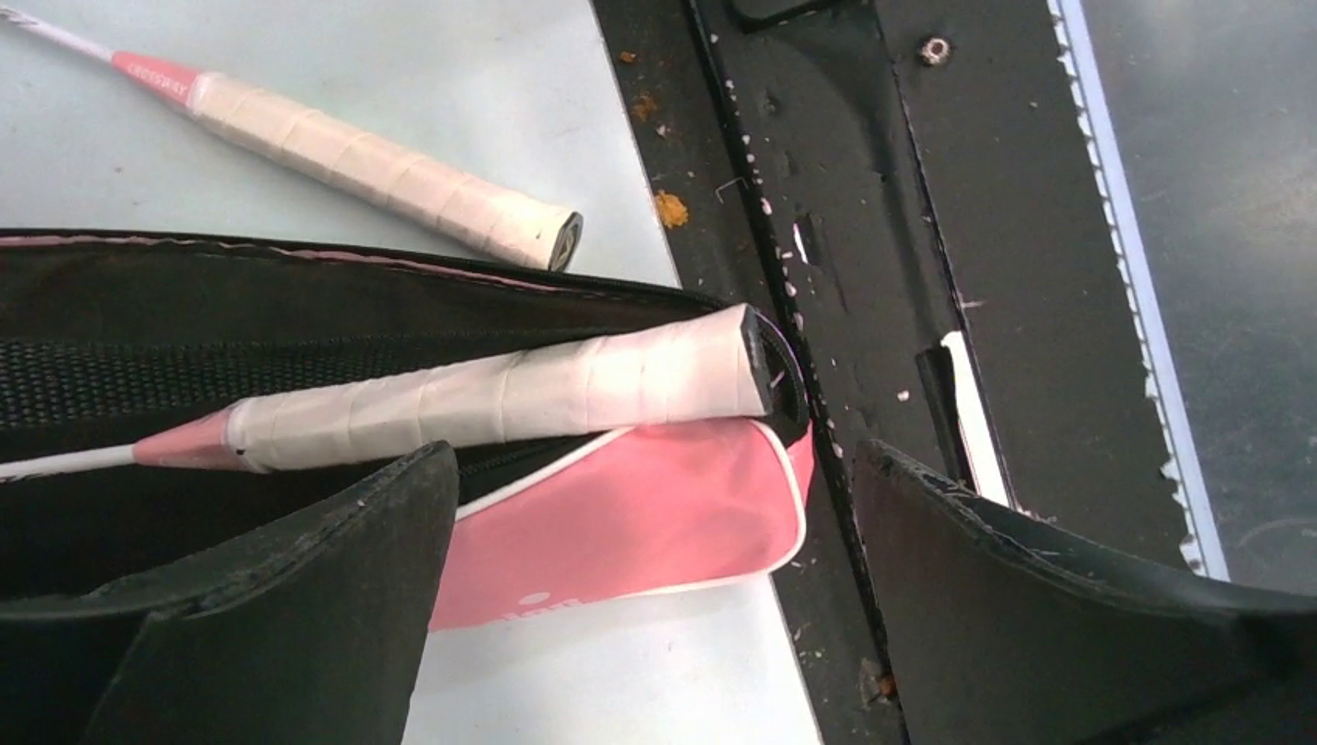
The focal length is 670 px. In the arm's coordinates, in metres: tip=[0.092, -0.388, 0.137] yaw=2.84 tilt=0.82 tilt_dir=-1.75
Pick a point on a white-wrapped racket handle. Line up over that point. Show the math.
White-wrapped racket handle: at (670, 373)
Going straight down, the gripper lands at: (673, 429)
Gap right in the picture ~ 0.000 m
Gap up in the picture ~ 0.017 m
Picture right, in the arm's axes = (cos(yaw), sin(yaw)) = (cos(2.84), sin(2.84)) = (-0.955, 0.297)
Picture up, in the arm's axes = (-sin(yaw), cos(yaw)) = (-0.297, -0.955)
Move = gap right * picture right + gap up * picture up = 0.000 * (-0.955, 0.297) + 0.017 * (-0.297, -0.955) = (-0.005, -0.016) m
Target = tip + move = (0.092, -0.388) + (-0.005, -0.016) = (0.087, -0.404) m
Distance to move = sqrt((-0.005)**2 + (-0.016)**2) = 0.017 m
Lined up before the move (within 0.02 m)? 0.017 < 0.02, so yes
